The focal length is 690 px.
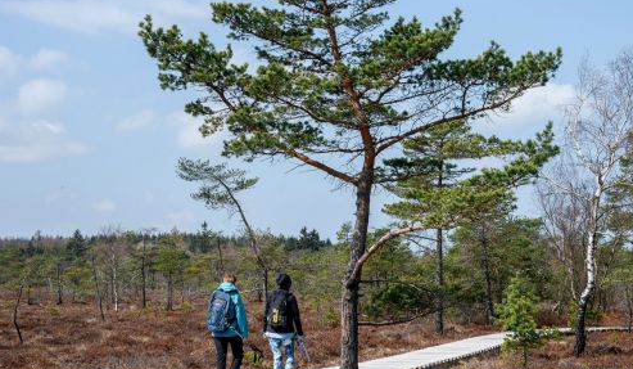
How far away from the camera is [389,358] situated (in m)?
19.0

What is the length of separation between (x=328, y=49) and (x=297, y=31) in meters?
0.61

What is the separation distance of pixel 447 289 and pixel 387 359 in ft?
36.6

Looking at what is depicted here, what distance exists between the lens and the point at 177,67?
1098 cm

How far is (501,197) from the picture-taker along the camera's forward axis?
10.4m

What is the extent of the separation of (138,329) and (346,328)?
23.0 m

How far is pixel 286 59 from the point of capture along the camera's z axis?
479 inches

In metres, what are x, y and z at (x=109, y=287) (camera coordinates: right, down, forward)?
(-21.95, 10.93, 74.62)

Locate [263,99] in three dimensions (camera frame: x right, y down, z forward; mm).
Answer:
(-862, -1396, 11339)

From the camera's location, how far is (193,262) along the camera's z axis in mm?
68340

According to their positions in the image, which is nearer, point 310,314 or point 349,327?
point 349,327

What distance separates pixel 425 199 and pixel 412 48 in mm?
2306

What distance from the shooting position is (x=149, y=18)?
36.1 ft

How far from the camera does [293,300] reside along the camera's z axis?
37.9 feet

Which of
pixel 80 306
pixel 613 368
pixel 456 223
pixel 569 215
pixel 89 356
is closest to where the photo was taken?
pixel 456 223

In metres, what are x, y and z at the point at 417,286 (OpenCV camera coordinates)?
(1.75, 1.75, 11.77)

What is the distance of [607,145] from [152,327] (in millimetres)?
23221

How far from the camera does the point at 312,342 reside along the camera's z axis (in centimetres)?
2368

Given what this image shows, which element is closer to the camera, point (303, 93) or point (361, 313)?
point (303, 93)

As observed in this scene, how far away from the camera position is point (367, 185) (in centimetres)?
1172

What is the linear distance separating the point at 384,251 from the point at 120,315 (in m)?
20.0

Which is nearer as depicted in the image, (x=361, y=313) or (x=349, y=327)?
(x=349, y=327)

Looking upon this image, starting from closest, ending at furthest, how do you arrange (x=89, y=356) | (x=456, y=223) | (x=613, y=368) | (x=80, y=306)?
(x=456, y=223)
(x=613, y=368)
(x=89, y=356)
(x=80, y=306)
